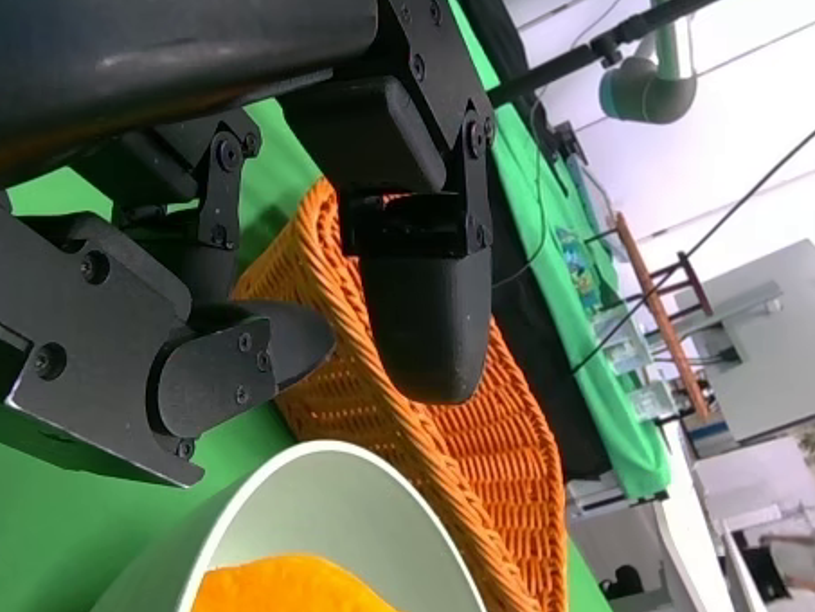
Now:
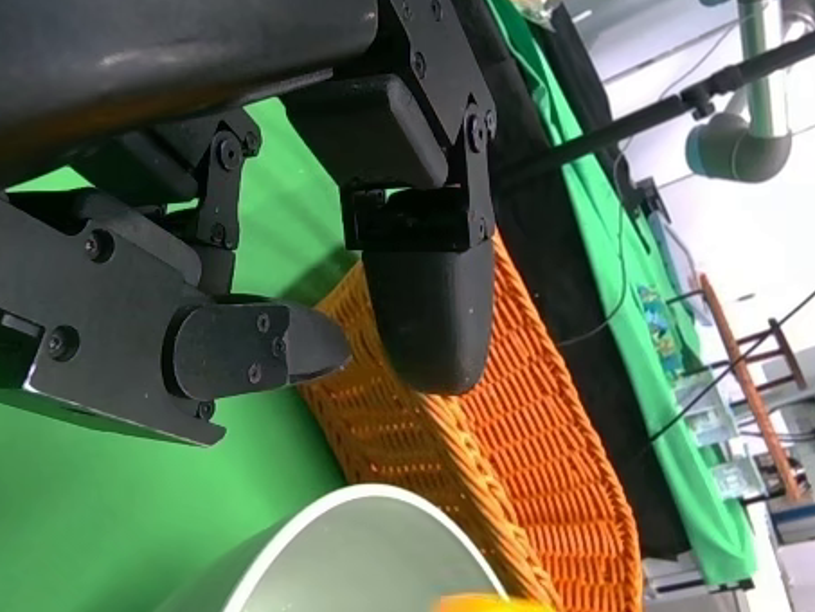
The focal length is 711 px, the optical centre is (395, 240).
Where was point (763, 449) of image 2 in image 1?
[675, 373]
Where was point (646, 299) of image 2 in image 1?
[565, 240]
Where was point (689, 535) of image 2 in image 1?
[610, 456]
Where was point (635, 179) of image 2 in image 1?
[553, 124]
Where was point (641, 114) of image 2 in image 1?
[555, 62]
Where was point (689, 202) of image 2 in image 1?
[604, 144]
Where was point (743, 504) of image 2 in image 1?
[659, 425]
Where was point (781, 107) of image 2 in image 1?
[686, 49]
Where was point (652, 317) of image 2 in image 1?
[571, 257]
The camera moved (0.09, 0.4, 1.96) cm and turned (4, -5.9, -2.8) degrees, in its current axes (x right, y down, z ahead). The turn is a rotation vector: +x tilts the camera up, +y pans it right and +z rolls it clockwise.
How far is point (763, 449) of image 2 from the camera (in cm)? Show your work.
In image 1: (675, 373)
Lens distortion: small
With the camera's turn undone = (675, 373) rotated by (-4, 5.9, 2.8) degrees = (760, 449)
Shift in x = 760 - 763 = -3 px, too small to triangulate
Depth ≈ 107.4 cm
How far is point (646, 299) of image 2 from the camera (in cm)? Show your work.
In image 1: (565, 240)
Lens distortion: small
With the camera's turn undone = (565, 240) rotated by (-4, 5.9, 2.8) degrees = (644, 301)
Shift in x = 644 - 646 = -2 px, too small to triangulate
Depth ≈ 101.6 cm
